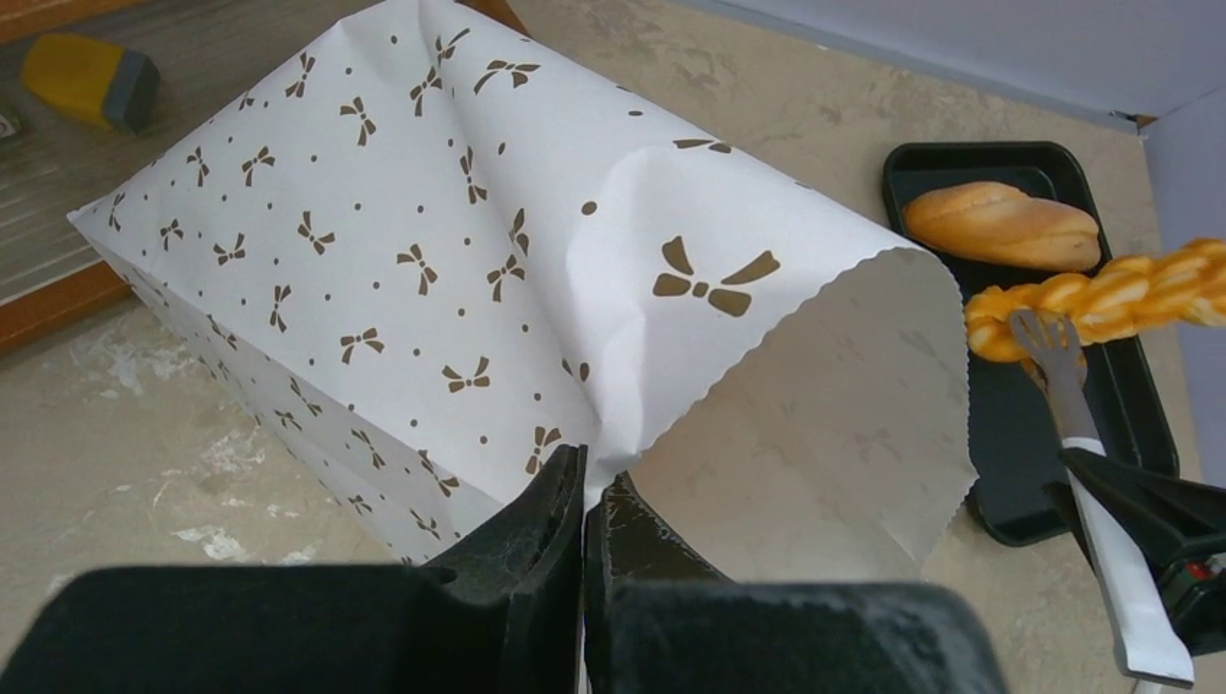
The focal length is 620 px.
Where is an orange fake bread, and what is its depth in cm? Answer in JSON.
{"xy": [976, 220], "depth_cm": 51.0}
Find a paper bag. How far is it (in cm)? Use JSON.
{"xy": [466, 260], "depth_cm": 20.1}
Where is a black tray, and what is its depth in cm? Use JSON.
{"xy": [1015, 444], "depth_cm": 52.8}
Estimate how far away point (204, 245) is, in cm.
25.7
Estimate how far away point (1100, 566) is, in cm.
32.6
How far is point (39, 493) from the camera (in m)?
0.32
